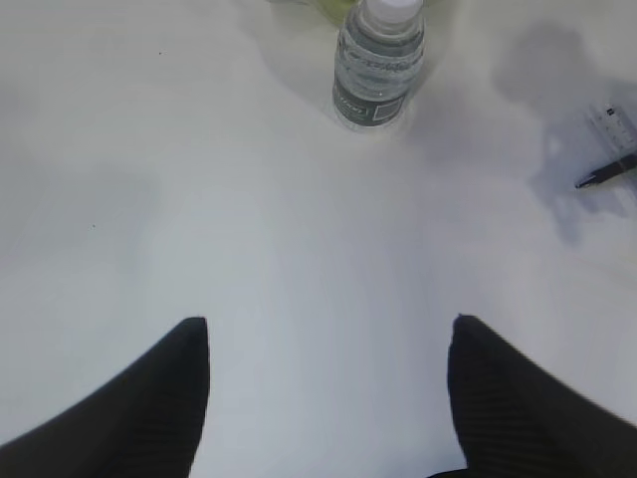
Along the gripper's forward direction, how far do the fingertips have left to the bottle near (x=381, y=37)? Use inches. 8.3 inches along the approach axis.
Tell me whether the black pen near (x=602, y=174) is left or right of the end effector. My answer: right.
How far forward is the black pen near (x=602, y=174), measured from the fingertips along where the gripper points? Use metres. 0.308 metres or so.
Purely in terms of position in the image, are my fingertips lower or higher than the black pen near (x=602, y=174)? The fingertips are lower in the image.
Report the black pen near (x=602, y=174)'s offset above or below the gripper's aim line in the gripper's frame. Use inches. Move the gripper 1.5 inches down.
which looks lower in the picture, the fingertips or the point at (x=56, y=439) In the picture, the point at (x=56, y=439) appears lower than the fingertips.
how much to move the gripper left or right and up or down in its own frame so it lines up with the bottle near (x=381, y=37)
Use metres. You'd move 0.033 metres right and 0.071 metres up.
